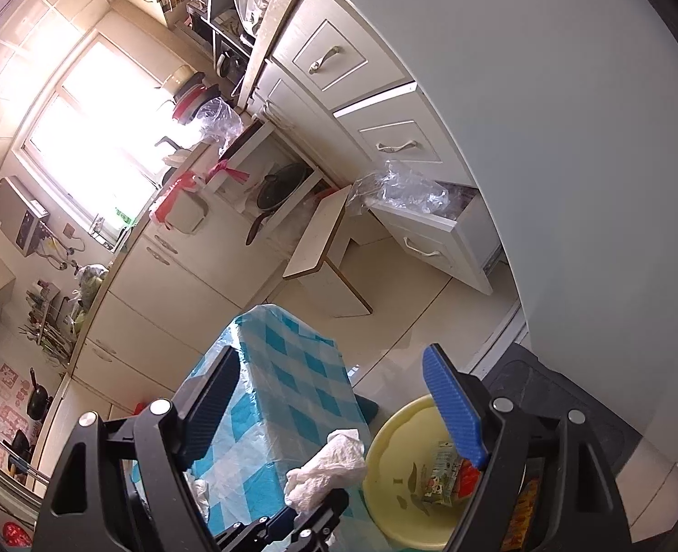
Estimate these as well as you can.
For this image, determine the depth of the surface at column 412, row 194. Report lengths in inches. 21.2
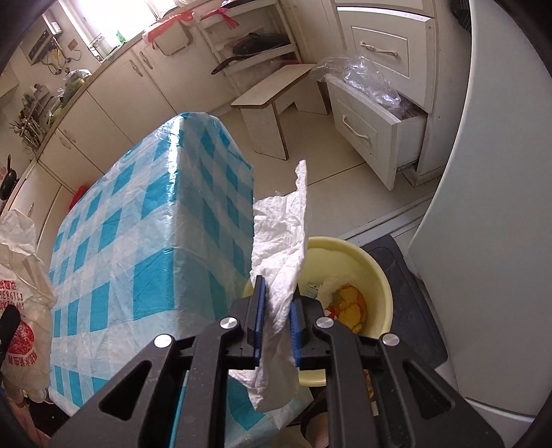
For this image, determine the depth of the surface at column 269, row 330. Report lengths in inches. 3.8
